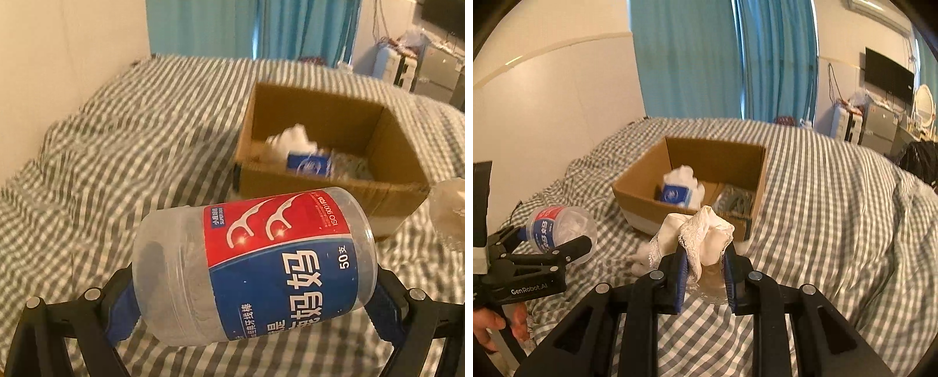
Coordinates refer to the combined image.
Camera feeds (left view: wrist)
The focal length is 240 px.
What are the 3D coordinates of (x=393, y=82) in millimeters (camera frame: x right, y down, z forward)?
(1215, -801, 1372)

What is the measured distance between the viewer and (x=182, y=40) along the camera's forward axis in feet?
3.01

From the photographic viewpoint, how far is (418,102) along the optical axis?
46.3cm

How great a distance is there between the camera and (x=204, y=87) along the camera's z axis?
515mm

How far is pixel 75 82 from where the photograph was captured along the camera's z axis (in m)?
0.43

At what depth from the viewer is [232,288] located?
0.07m

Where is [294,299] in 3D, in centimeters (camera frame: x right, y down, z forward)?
(2.1, 3.9, 7.4)

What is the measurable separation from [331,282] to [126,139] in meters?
0.41

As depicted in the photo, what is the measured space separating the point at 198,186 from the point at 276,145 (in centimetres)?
11.1

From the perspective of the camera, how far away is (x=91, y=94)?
0.49 metres

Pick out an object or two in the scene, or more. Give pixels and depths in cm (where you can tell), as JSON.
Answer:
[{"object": "clear plastic jar", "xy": [252, 263]}, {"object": "checked bed", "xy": [116, 162], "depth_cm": 34.0}]

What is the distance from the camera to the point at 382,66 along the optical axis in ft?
4.59

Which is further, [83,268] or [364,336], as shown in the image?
[83,268]

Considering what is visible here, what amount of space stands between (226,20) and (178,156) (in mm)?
1331

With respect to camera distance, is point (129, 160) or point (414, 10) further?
point (414, 10)

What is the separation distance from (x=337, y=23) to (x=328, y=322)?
231.7 centimetres

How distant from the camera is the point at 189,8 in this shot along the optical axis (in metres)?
0.85

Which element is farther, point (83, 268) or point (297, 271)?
point (83, 268)
